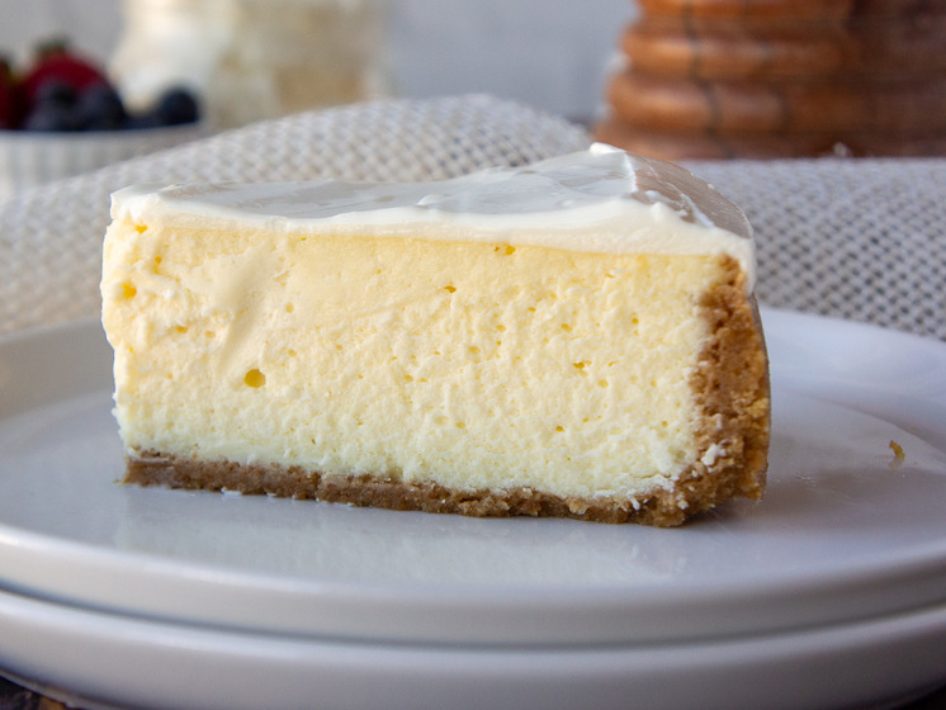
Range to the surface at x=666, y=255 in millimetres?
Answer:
The surface at x=666, y=255 lies at roughly 301 mm from the camera.
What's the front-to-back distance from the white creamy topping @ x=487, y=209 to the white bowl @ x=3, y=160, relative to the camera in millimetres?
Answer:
From the viewpoint, the white bowl @ x=3, y=160 is farther than the white creamy topping @ x=487, y=209 by approximately 224 mm.
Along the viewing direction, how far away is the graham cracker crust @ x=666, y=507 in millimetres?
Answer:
The camera sees the graham cracker crust @ x=666, y=507 at a depth of 309 mm.
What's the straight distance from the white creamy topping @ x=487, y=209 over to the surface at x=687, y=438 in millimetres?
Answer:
The vector from the white creamy topping @ x=487, y=209 to the surface at x=687, y=438 has a length of 51 mm.
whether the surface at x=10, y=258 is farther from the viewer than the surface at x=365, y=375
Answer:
yes
